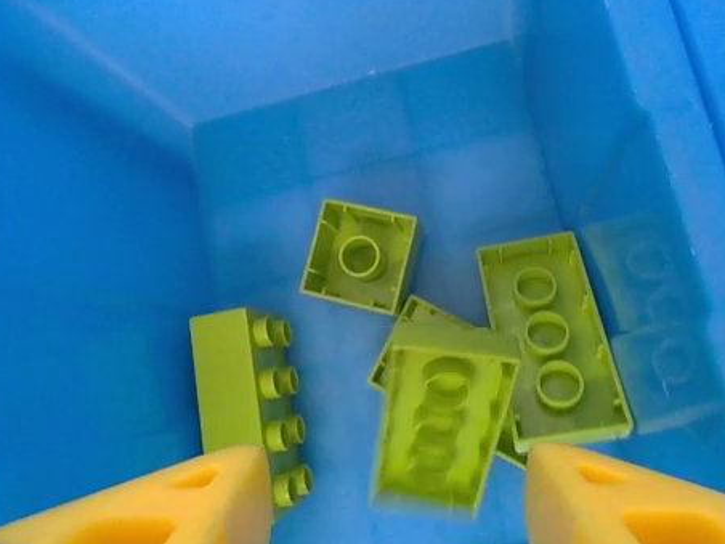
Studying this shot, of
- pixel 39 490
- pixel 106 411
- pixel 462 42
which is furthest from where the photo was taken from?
pixel 462 42

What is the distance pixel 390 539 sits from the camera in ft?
0.69

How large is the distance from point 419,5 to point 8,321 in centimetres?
14.3

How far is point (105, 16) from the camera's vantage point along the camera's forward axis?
0.17 meters

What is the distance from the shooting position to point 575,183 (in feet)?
0.58

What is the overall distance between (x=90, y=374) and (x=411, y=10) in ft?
0.46

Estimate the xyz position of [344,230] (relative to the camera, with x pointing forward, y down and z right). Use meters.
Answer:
(0.207, -0.014, -0.006)

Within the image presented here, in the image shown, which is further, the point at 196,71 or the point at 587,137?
the point at 196,71

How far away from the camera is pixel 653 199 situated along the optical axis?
0.11 metres

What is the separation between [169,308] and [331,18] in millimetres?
103

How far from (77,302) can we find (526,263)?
0.13m

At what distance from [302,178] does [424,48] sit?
0.06 meters

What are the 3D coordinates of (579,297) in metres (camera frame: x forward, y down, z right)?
(0.189, 0.008, 0.066)

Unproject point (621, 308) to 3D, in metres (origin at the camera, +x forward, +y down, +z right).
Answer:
(0.157, 0.009, 0.065)

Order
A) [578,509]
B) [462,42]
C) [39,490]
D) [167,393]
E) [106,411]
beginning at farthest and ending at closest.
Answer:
[462,42]
[167,393]
[106,411]
[39,490]
[578,509]

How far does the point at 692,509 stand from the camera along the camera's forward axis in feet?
0.23

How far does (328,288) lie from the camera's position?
208mm

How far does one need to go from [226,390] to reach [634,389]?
11.6cm

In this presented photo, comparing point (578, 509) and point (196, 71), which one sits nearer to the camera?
point (578, 509)

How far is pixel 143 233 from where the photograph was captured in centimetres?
19.5

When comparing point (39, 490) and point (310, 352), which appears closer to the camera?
point (39, 490)

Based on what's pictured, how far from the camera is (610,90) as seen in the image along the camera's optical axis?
12.1 cm

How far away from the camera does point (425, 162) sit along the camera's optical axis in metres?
0.22
